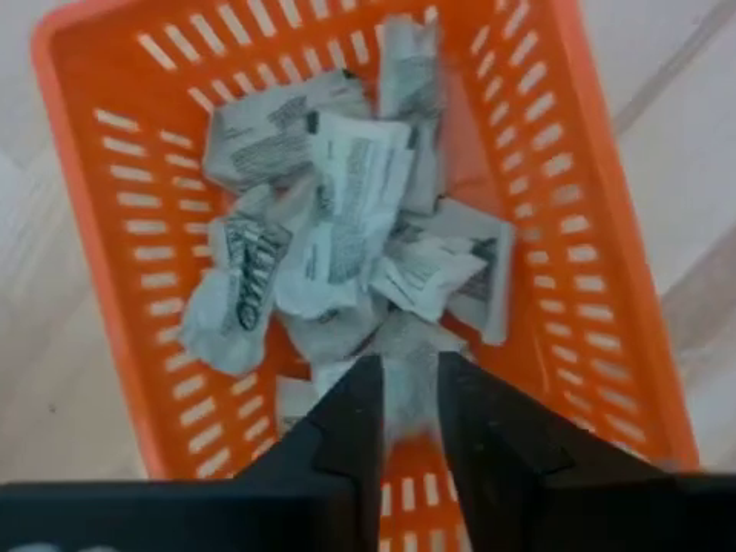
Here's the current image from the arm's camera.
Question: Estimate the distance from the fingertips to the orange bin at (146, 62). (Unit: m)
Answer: about 0.100 m

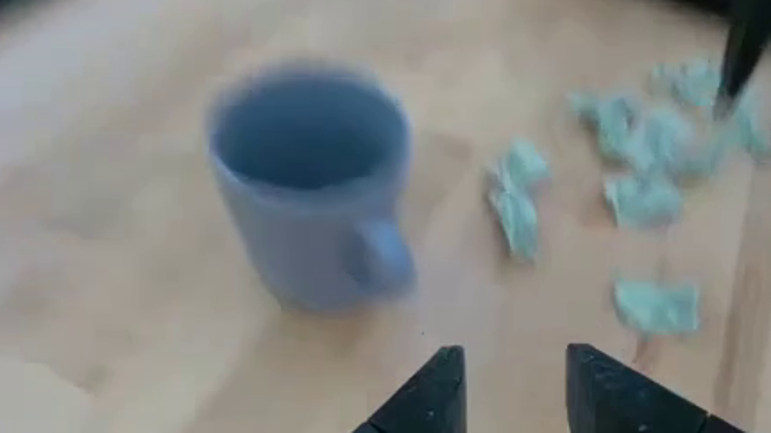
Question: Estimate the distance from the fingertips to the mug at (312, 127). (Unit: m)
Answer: about 0.219 m

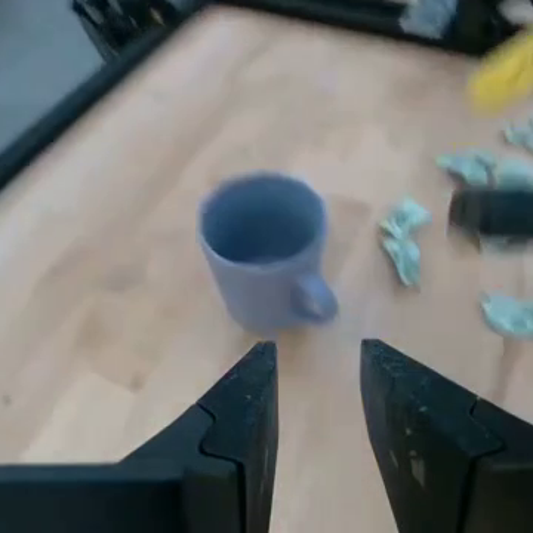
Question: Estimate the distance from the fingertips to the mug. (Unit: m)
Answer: about 0.268 m

